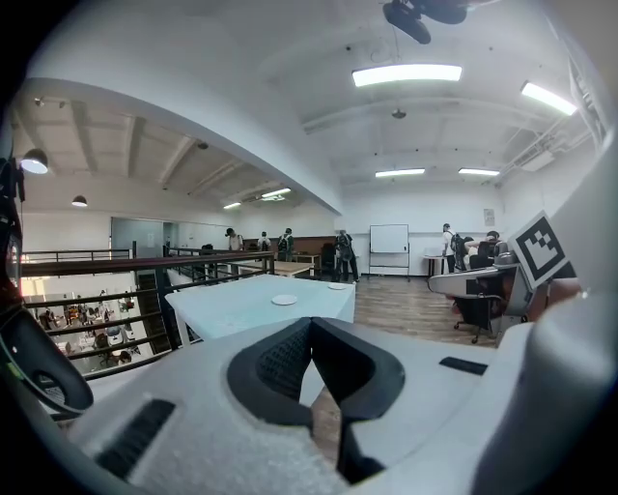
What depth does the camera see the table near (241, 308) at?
0.7 meters
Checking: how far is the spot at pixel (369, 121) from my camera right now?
2.1 meters
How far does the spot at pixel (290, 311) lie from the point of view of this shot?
0.7 meters
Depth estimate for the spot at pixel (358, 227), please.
4.7 meters
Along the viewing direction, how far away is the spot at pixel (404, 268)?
4.1 meters
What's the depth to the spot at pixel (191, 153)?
3.0 meters
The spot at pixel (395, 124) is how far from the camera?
2.1 meters
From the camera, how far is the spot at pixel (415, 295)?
2.6 meters
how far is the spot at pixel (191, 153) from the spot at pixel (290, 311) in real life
4.8 meters
